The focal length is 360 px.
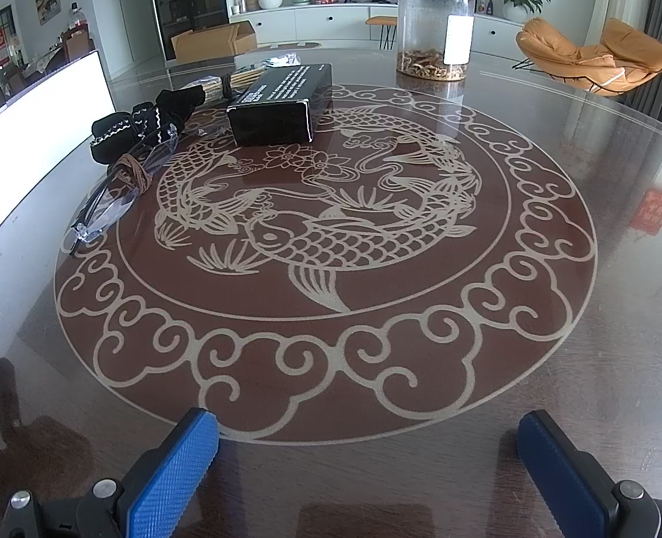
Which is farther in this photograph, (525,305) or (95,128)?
(95,128)

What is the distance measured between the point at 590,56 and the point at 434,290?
213.5 centimetres

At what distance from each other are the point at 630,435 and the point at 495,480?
64 mm

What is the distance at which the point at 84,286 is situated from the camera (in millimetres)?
169

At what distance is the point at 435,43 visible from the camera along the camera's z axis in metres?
0.314

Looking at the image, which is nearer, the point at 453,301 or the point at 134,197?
the point at 453,301

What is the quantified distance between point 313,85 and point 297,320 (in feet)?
0.608

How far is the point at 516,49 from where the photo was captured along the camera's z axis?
196.5 cm

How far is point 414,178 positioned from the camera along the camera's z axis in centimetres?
20.5

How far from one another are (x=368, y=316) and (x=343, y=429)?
47 mm

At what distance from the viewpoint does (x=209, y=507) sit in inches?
3.67

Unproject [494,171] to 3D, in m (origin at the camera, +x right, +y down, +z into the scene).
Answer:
(0.105, -0.067, 0.209)

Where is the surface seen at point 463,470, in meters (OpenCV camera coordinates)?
(0.042, 0.065, 0.095)

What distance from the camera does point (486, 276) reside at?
0.150 m

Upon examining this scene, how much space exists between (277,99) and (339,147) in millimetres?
56

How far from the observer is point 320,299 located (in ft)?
0.486

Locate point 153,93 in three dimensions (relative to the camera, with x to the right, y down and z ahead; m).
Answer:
(-0.260, -0.259, 0.423)

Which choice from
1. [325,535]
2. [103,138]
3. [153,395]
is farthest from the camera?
[103,138]

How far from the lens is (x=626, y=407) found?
0.098 metres

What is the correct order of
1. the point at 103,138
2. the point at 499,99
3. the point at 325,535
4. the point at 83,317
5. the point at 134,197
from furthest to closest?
the point at 499,99
the point at 103,138
the point at 134,197
the point at 83,317
the point at 325,535

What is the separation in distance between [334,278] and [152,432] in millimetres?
100

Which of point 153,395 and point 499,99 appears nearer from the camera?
point 153,395

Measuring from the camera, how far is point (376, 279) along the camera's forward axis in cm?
15.3
